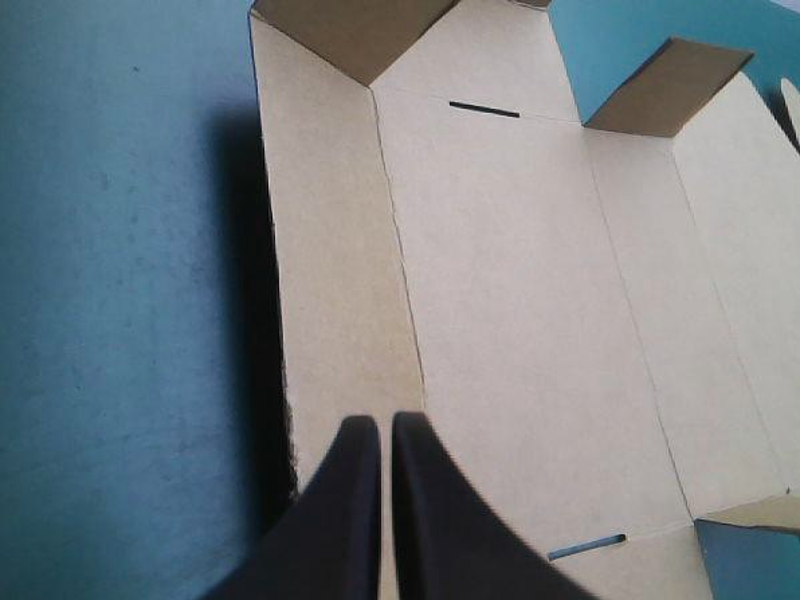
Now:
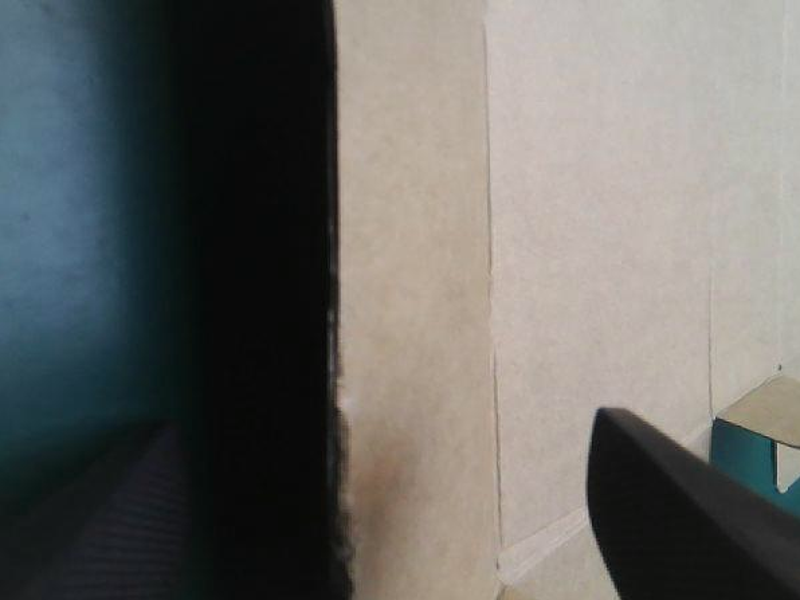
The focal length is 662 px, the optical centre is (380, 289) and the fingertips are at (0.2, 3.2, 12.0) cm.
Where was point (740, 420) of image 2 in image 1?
[727, 519]
